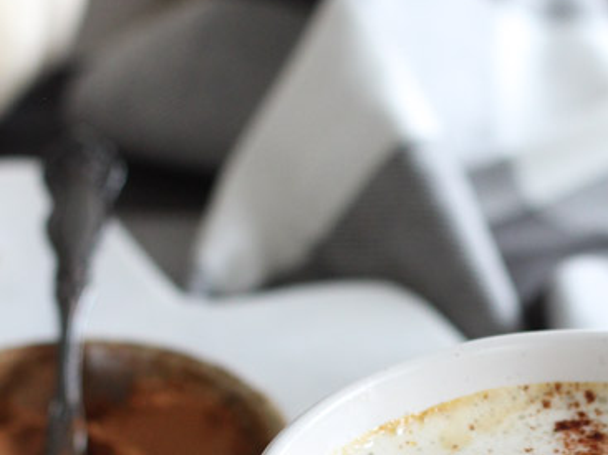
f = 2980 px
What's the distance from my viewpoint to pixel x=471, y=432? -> ~47.9 centimeters
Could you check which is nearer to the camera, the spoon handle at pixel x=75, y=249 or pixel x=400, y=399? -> Pixel x=400, y=399
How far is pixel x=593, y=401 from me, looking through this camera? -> ~48.4 centimeters
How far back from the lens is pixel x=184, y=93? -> ~72.9 centimeters
